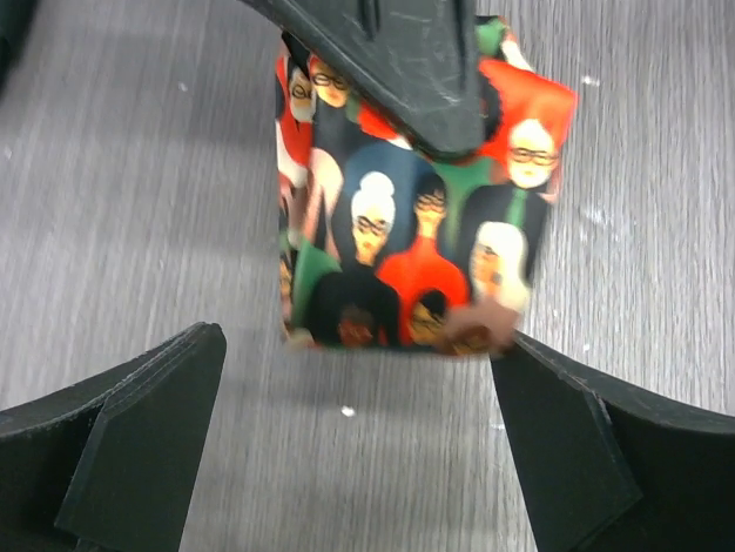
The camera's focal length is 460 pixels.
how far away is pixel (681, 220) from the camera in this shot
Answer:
0.199 meters
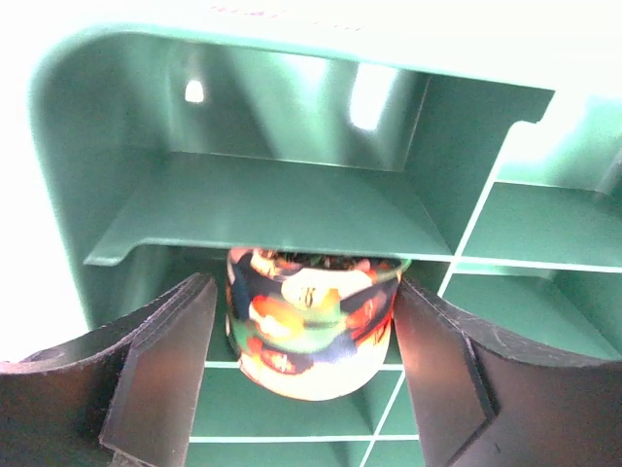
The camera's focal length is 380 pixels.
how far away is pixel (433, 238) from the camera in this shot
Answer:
0.137 meters
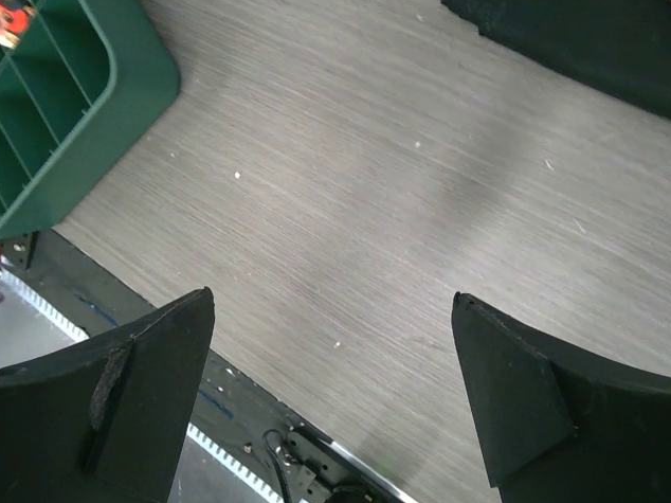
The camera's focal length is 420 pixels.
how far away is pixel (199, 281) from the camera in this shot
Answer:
0.441 meters
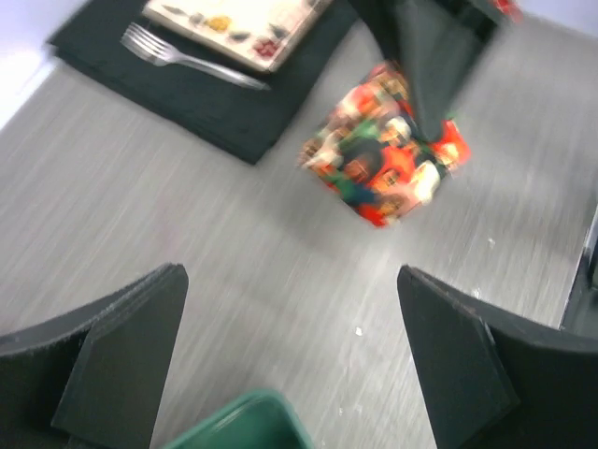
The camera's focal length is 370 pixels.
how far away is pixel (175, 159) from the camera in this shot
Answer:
0.448 meters
